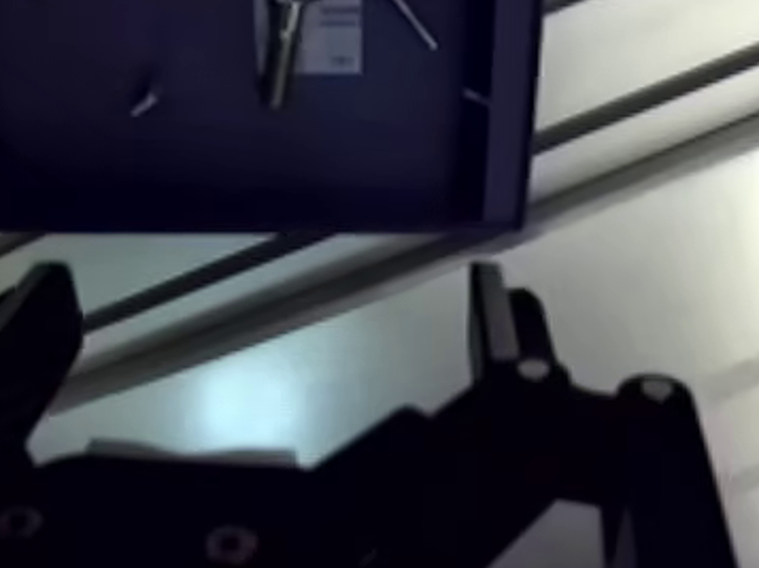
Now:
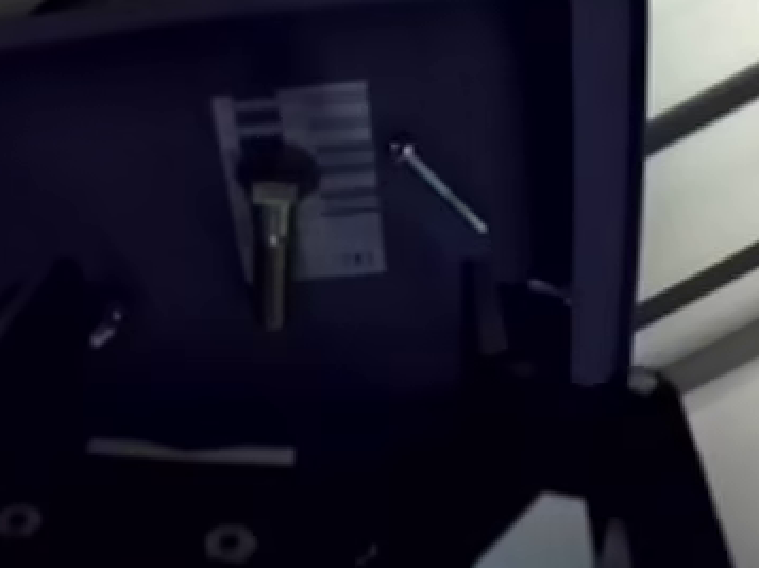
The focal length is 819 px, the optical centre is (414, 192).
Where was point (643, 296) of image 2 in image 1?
[542, 122]
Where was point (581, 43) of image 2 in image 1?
out of view
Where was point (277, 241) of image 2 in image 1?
[286, 35]
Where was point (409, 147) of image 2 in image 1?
out of view
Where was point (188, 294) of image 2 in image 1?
[213, 80]
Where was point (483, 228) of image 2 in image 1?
[434, 45]
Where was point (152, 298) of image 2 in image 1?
[185, 82]
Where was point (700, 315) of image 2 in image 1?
[595, 144]
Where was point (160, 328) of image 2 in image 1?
[188, 107]
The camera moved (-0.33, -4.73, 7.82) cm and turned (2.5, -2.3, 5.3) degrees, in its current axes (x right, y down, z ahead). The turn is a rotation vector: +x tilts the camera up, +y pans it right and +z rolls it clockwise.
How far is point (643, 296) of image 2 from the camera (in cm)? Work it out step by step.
Match in image 1: (542, 122)
Lens distortion: too large to triangulate
Depth ≈ 21.8 cm
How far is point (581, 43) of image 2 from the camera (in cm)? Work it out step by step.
Match in image 1: out of view, so can't triangulate
Depth ≈ 15.7 cm
